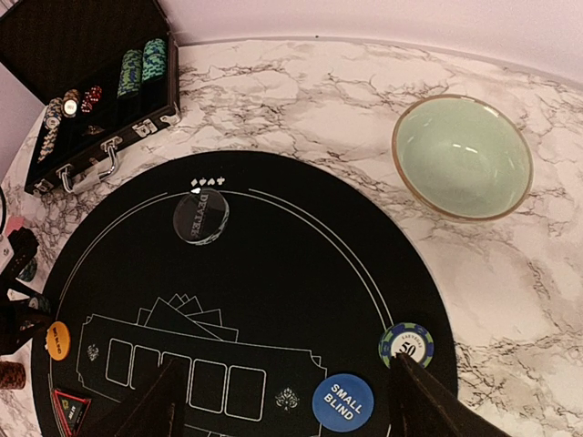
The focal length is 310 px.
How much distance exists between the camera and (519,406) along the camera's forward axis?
0.176m

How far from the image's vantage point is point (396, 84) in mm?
332

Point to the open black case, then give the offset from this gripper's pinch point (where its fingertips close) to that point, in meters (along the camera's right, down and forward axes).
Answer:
(82, 82), offset (-0.378, -0.302, 0.374)

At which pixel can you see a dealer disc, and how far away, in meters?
[201,217], 0.308 meters

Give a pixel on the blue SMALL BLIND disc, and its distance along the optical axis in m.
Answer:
(343, 401), 0.213 m

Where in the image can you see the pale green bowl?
(463, 157)

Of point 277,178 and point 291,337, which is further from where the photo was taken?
point 277,178

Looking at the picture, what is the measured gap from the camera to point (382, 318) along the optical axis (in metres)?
0.236

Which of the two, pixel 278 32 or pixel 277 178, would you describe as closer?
pixel 277 178

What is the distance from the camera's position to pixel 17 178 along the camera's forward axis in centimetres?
47.0

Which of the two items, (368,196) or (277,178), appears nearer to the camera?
(368,196)

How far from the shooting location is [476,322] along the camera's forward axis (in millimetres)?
216

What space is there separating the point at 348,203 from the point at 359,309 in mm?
96

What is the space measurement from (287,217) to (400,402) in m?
0.221

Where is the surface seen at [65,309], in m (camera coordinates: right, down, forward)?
(-0.271, 0.115, 0.313)

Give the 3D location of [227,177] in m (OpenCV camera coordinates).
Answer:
(-0.060, -0.040, 0.327)

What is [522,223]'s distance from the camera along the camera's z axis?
236mm

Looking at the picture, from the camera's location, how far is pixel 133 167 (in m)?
0.377

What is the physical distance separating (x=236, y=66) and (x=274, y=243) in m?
0.274

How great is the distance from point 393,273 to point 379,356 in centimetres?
6.9

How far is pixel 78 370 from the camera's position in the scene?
276 mm
